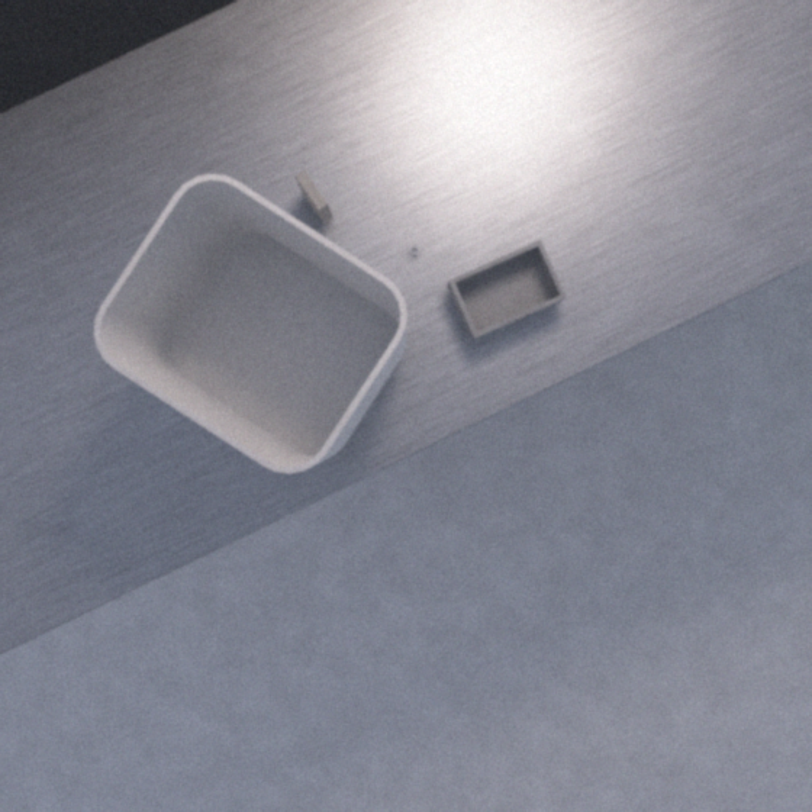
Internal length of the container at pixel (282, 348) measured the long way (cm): 21.0cm
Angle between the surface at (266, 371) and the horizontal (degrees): 0 deg
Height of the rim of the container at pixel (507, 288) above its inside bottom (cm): 2.8cm
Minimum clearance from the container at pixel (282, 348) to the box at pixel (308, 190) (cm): 3.7cm
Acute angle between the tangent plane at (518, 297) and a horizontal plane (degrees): 0 deg
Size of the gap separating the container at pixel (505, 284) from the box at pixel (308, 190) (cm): 13.9cm
